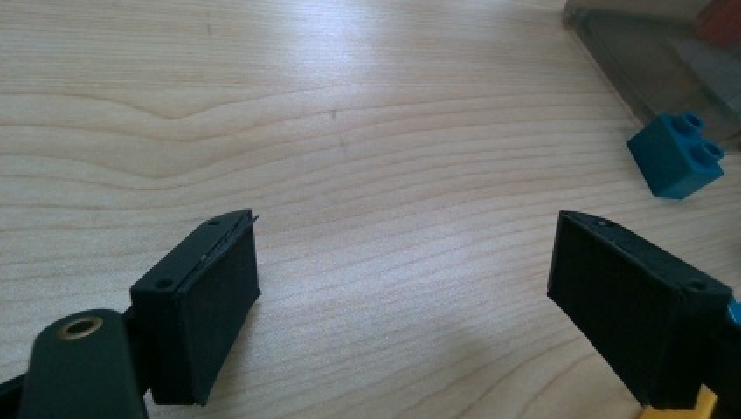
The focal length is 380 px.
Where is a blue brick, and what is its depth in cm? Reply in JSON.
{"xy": [675, 156], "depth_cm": 15.6}
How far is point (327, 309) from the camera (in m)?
0.106
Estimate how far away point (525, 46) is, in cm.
20.5
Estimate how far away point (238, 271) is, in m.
0.080
